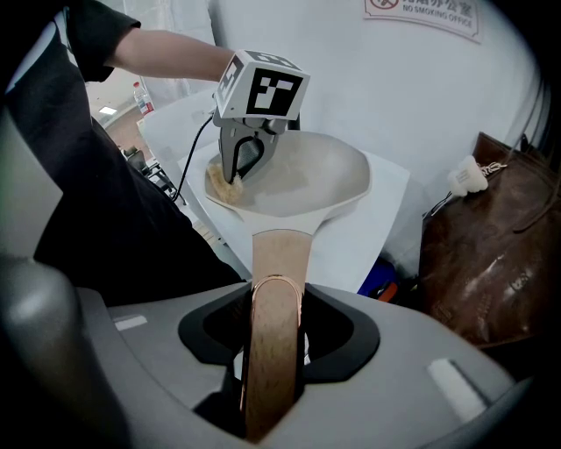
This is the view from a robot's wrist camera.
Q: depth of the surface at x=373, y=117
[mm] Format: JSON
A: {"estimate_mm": 250}
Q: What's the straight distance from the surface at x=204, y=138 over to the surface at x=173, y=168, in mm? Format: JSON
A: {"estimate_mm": 197}
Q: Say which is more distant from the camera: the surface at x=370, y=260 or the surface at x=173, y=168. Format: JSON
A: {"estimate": "surface at x=173, y=168"}
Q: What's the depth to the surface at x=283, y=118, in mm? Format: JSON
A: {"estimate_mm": 139}
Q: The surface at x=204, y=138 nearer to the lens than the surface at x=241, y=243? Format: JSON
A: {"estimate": false}
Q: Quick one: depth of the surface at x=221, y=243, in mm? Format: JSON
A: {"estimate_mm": 1200}
